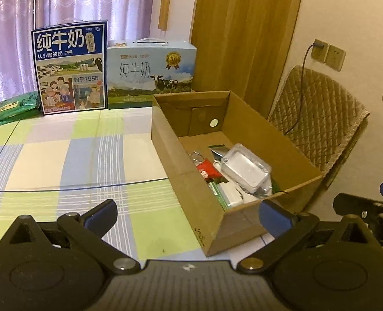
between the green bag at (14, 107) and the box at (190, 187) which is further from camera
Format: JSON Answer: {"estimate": "green bag"}
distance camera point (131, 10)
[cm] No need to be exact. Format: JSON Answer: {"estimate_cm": 118}
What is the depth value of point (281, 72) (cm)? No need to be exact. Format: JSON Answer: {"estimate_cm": 95}
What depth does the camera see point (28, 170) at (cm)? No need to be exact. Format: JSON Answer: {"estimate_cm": 40}
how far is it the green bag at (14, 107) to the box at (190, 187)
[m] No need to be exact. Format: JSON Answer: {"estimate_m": 0.61}
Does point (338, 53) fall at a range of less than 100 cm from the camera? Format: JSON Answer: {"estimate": true}
